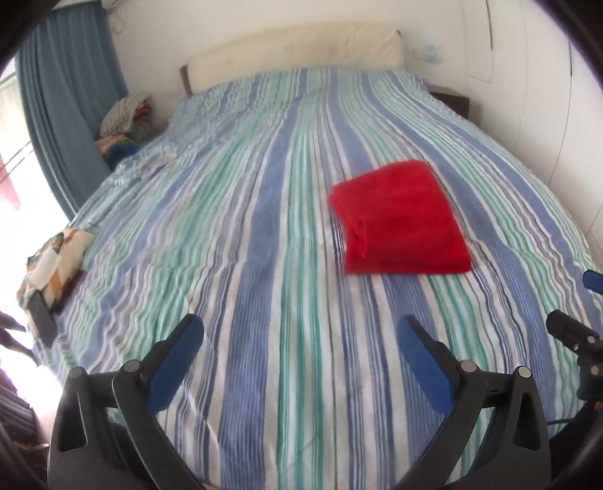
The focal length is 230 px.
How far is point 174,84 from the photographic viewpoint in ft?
4.62

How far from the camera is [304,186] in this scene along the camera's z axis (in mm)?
455

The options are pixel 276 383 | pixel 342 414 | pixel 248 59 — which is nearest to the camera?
pixel 342 414

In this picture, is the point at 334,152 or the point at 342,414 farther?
the point at 334,152

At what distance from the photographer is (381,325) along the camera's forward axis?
246 mm

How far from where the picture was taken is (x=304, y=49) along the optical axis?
1109 millimetres

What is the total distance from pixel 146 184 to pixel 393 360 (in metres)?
0.87

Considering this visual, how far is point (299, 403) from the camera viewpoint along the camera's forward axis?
204 millimetres

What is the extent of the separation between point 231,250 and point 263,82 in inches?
52.73

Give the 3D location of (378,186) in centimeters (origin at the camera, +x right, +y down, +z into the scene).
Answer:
(14.5, -11.5, 39.9)

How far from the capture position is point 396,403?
18.2 centimetres

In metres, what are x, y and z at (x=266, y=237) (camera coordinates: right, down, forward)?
(-0.053, -0.019, 0.378)

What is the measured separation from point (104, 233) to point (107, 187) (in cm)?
48.6

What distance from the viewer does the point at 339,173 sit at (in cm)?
47.0

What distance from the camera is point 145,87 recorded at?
1387 mm

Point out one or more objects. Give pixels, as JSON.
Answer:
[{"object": "patterned cloth", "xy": [57, 260]}, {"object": "blue curtain", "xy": [72, 94]}]

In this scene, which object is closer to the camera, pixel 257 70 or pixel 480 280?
pixel 480 280

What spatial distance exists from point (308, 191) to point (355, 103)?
77.6cm
